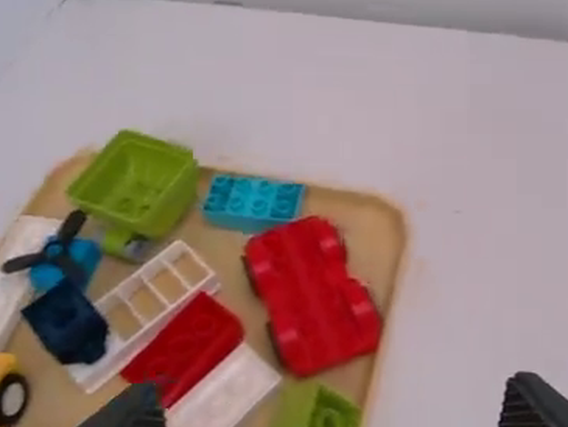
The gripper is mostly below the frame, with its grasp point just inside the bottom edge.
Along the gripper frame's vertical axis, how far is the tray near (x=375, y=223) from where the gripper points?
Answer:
Move 12.4 cm down.
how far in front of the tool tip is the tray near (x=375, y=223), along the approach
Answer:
Something like 28.0 cm.
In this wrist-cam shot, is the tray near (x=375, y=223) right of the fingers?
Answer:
Yes.
